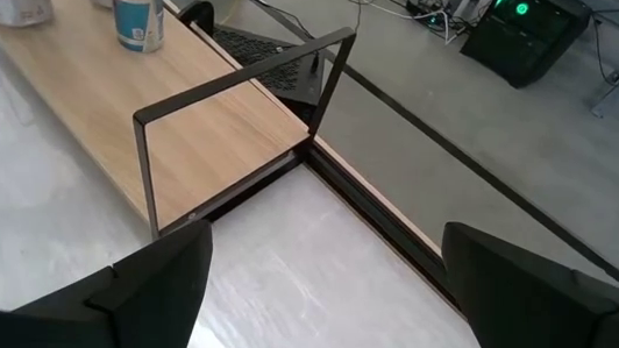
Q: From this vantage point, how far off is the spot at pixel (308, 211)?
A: About 43 cm.
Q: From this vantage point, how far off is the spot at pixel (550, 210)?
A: About 186 cm.
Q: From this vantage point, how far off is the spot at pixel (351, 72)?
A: About 218 cm.
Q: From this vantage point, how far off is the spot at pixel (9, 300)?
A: About 30 cm.
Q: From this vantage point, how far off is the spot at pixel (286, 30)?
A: About 230 cm.
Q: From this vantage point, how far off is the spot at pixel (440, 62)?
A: About 250 cm.
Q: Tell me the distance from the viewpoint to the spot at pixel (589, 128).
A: About 242 cm.
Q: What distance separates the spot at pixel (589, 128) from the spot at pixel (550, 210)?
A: About 94 cm.
